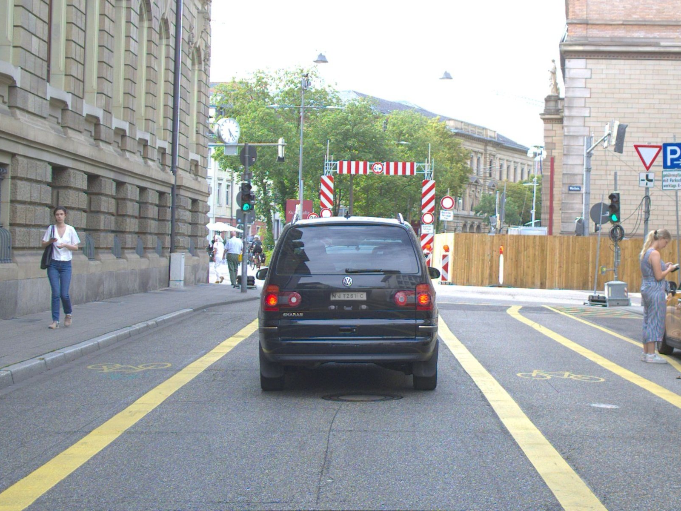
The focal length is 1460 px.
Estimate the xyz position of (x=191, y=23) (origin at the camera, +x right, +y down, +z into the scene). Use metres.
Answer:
(-4.34, -6.71, 42.40)

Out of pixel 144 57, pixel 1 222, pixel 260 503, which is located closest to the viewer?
pixel 260 503

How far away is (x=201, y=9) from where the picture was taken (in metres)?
43.1

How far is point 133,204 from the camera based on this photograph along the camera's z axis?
1373 inches

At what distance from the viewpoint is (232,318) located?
92.2 ft

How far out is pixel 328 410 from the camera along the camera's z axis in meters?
13.1

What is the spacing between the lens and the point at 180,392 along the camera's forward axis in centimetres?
1467

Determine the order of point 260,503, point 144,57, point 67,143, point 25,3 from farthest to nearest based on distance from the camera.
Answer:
point 144,57
point 67,143
point 25,3
point 260,503

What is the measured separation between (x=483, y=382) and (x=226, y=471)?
666cm

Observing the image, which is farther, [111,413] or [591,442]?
[111,413]

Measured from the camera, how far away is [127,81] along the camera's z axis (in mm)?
34805

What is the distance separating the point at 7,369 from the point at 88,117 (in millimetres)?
13871

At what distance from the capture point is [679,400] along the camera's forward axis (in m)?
15.0

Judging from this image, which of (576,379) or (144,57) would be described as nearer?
(576,379)

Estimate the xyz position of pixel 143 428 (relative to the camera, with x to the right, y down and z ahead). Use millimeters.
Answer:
(-1619, 1409, 11996)

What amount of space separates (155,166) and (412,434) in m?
25.5

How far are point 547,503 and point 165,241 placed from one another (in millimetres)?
30687

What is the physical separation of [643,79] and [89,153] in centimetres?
3546

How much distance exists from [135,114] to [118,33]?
3.48 metres

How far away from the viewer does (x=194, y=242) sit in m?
42.7

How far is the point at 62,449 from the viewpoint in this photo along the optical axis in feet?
35.4

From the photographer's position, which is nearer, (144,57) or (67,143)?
(67,143)

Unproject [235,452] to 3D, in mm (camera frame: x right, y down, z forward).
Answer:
(-757, 1406, 10486)
